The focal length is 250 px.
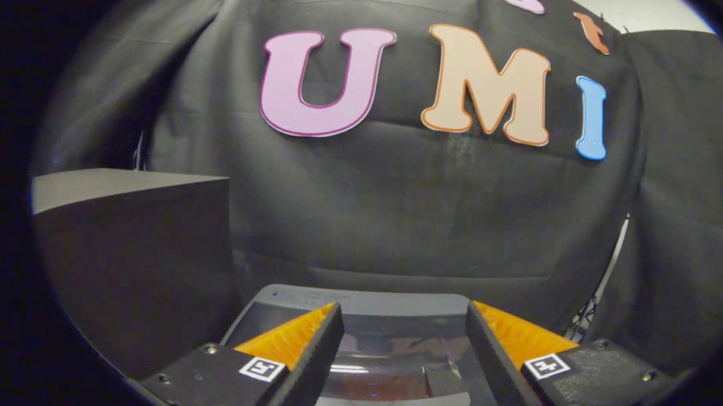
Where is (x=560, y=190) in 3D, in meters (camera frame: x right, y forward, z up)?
(0.401, 0.403, 0.030)

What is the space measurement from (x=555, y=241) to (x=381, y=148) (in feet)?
1.408

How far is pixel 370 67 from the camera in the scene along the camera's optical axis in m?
0.374

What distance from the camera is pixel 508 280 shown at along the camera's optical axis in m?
0.444

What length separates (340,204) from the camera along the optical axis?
1.407 feet

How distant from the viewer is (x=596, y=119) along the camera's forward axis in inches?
14.31

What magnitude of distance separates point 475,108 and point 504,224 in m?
0.253

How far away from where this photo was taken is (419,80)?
376 mm

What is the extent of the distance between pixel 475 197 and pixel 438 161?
0.100m

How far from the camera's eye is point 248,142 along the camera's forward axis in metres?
0.409

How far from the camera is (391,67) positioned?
37.4cm

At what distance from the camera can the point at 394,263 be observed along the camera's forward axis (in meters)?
0.445

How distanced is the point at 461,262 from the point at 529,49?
526 millimetres

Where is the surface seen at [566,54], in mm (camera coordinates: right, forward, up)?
(435, 332, 399)
